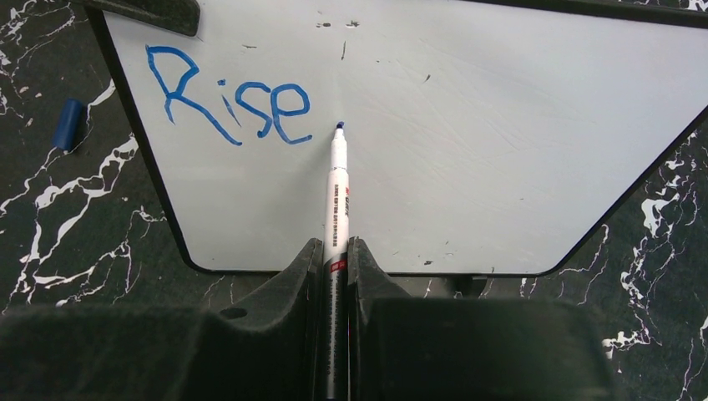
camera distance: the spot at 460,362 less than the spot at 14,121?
yep
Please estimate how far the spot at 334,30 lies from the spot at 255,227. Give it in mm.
139
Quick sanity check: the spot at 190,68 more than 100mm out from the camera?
yep
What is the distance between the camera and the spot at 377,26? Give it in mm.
152
